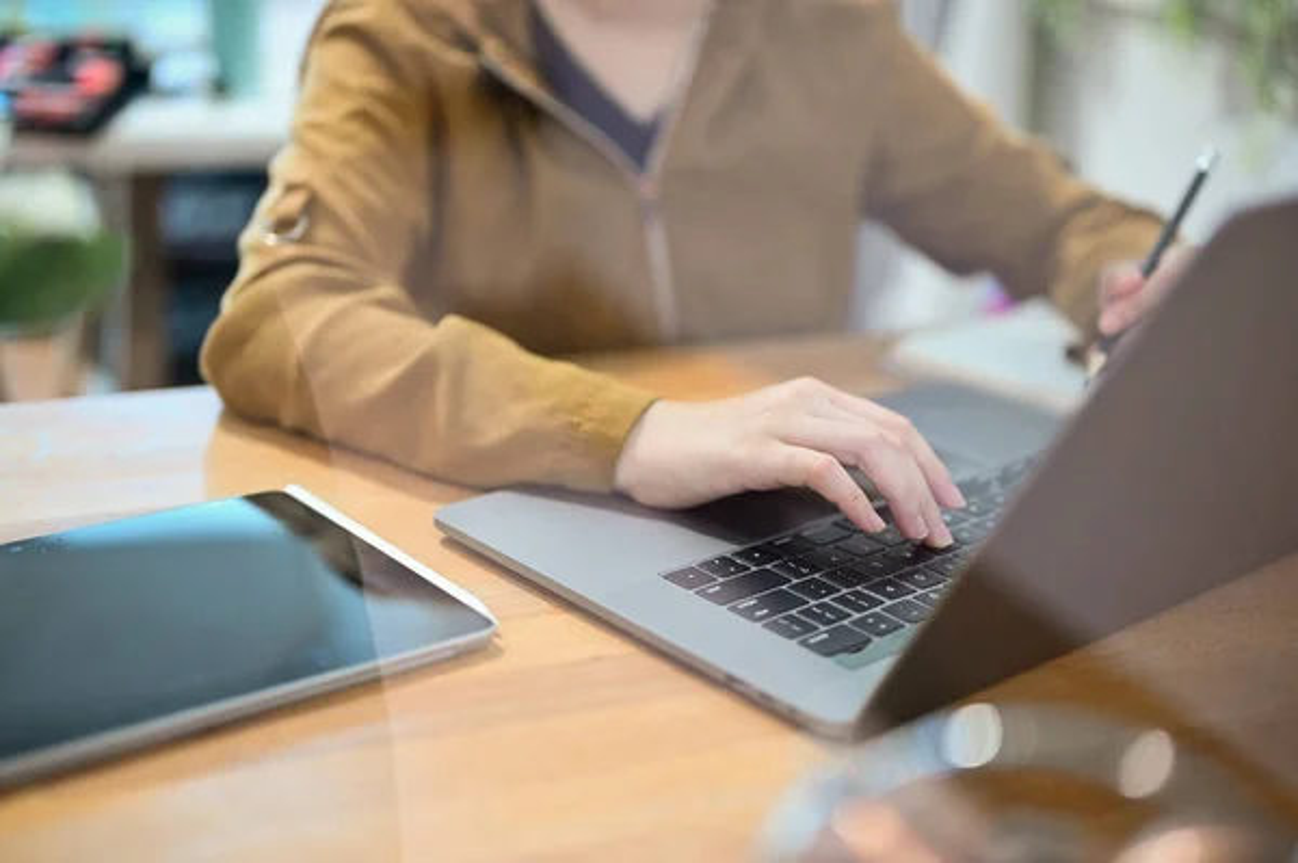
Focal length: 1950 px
> Next, the distance between the jacket zipper at (x=630, y=171) and the keyboard key at (x=743, y=587). No need to be exact. Reply in plain English.
The real-world distance between the jacket zipper at (x=630, y=171) and the keyboard key at (x=743, y=587) is approximately 498 mm.
> Next, the distance between the point at (x=11, y=178) and the point at (x=888, y=70). No need to be exact. Reply in plain English.
The real-world distance between the point at (x=11, y=178) and the point at (x=888, y=70) is approximately 670 mm.
> Next, the distance between the point at (x=593, y=626) and the point at (x=338, y=561). No need to be exact. Reply in plain English.
The real-world distance between the point at (x=593, y=626) and the point at (x=338, y=561) is approximately 132 mm.
> In this image, is the keyboard key at (x=743, y=587) over 2000 mm away from the camera?
No.
> Depth-wise, the point at (x=338, y=561) or the jacket zipper: which comes first? Reply in plain English.
Weighing the point at (x=338, y=561) against the jacket zipper for camera distance, the nearer is the point at (x=338, y=561).
> depth of the point at (x=888, y=70)
No need to be exact. Reply in plain English.
The depth of the point at (x=888, y=70) is 1517 mm.
> depth check: the point at (x=593, y=626) beyond the point at (x=11, y=178)?
No.
